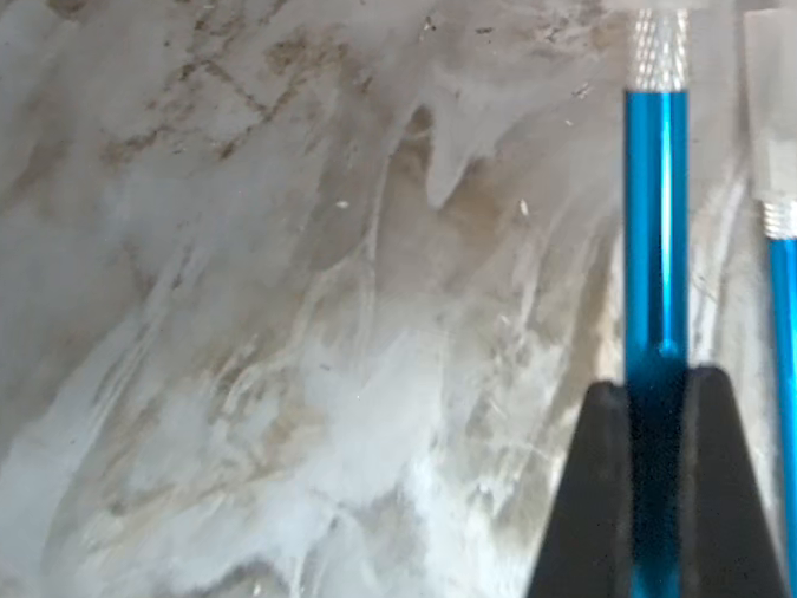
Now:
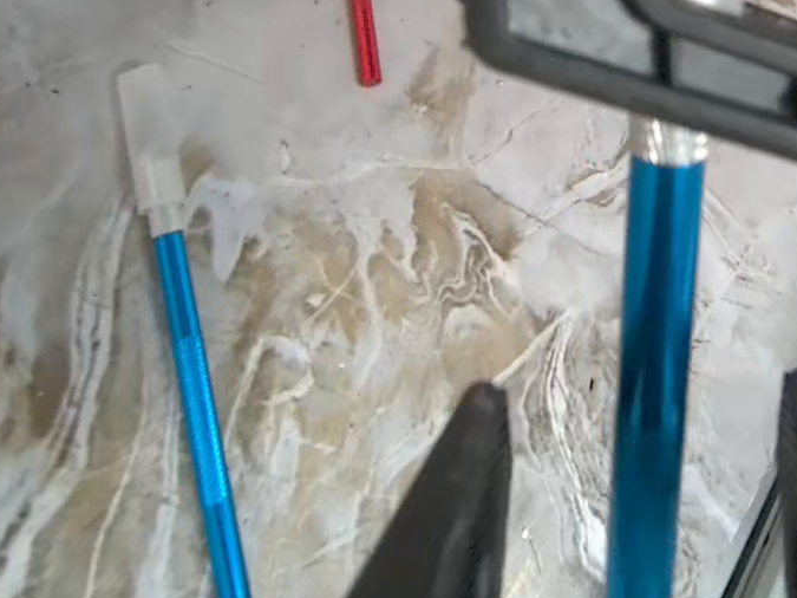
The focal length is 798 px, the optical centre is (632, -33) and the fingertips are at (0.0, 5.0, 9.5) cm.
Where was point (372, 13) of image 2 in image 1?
out of view
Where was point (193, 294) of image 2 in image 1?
out of view
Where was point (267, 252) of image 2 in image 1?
out of view
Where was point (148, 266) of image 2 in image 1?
[757, 261]
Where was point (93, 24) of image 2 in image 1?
out of view
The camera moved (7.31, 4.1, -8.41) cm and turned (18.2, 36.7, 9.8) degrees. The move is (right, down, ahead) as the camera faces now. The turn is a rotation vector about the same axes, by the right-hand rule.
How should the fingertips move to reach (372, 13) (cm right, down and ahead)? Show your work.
Same point in image 1: out of view, so can't triangulate
Depth ≈ 29.7 cm
Right of the camera = (x - centre x) × depth / focal length = (372 - 632) × 29.7 / 798 = -9.7 cm
Down from the camera = (y - centre y) × depth / focal length = (13 - (-33)) × 29.7 / 798 = 1.7 cm
Offset = (right, down, depth) - fingertips = (-9.7, 1.7, 29.7) - (0.0, 5.0, 9.5) = (-9.7, -3.3, 20.2) cm
Would closing now pinch that exact spot? no
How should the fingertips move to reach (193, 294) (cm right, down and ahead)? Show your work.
Same point in image 1: out of view, so can't triangulate
Depth ≈ 22.4 cm
Right of the camera ≈ -12.3 cm
Down from the camera ≈ 8.6 cm
Offset = (right, down, depth) - fingertips = (-12.3, 8.6, 22.4) - (0.0, 5.0, 9.5) = (-12.3, 3.6, 12.9) cm
Would closing now pinch that exact spot? no
